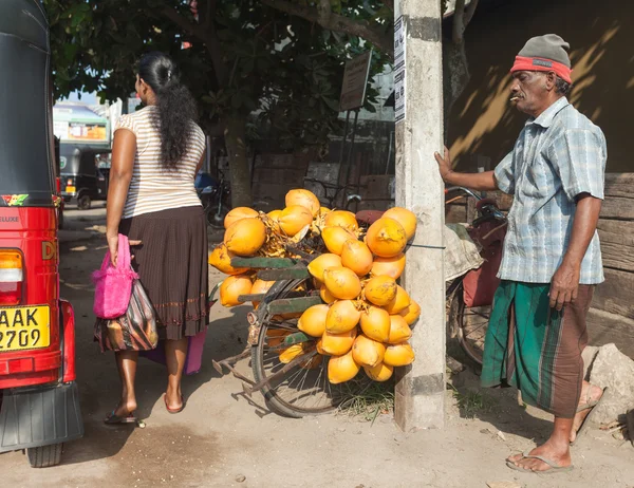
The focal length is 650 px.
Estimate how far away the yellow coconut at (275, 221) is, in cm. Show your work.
Opposite edges: (278, 209), (278, 232)
Real size ≈ 12.9 cm
Apparent size = 232 − 209 = 23 px
Distance from the camera = focal length × real size ÷ apparent size = 650 × 12.9 ÷ 23 = 364.6 cm
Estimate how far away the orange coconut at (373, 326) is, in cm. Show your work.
Opposite edges: (375, 306), (375, 340)
Real size ≈ 16.7 cm
Apparent size = 340 − 306 = 34 px
Distance from the camera = focal length × real size ÷ apparent size = 650 × 16.7 ÷ 34 = 319.3 cm
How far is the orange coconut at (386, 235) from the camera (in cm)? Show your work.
Opposite edges: (364, 239), (407, 239)
Real size ≈ 20.9 cm
Apparent size = 407 − 364 = 43 px
Distance from the camera = focal length × real size ÷ apparent size = 650 × 20.9 ÷ 43 = 315.9 cm
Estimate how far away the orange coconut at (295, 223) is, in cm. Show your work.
Opposite edges: (279, 228), (308, 209)
Real size ≈ 18.8 cm
Apparent size = √((308 − 279)² + (228 − 209)²) = 35 px
Distance from the camera = focal length × real size ÷ apparent size = 650 × 18.8 ÷ 35 = 349.1 cm
